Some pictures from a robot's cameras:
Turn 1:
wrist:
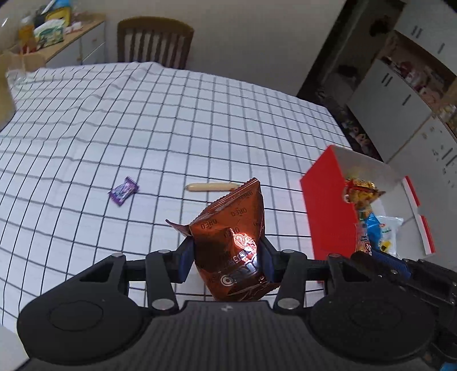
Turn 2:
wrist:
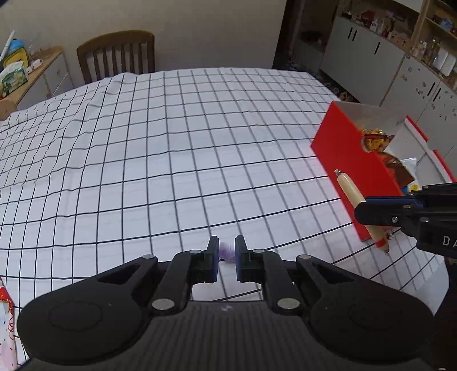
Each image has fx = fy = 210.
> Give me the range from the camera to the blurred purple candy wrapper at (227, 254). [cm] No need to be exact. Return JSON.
{"value_cm": 24}
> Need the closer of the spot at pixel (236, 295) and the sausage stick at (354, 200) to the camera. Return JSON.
{"value": "sausage stick at (354, 200)"}
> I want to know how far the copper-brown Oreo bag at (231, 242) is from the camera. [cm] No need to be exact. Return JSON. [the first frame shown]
{"value_cm": 13}
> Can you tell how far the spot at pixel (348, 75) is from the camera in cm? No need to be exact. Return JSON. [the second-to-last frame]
{"value_cm": 214}
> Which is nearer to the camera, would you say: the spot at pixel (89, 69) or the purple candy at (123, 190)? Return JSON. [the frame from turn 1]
{"value": "purple candy at (123, 190)"}
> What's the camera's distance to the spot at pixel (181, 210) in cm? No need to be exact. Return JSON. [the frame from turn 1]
{"value_cm": 30}
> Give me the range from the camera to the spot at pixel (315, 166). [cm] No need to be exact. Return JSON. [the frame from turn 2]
{"value_cm": 34}
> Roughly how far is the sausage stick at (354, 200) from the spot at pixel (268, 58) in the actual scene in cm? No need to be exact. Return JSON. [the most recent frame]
{"value_cm": 134}
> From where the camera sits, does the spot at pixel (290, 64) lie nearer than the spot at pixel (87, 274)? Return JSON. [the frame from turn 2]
{"value": false}
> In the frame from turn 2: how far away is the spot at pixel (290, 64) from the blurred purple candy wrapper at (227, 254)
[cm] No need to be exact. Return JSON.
{"value_cm": 281}
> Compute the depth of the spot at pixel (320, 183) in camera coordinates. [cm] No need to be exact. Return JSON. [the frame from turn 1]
{"value_cm": 33}
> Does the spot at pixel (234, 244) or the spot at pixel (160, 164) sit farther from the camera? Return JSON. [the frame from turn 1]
{"value": "spot at pixel (160, 164)"}
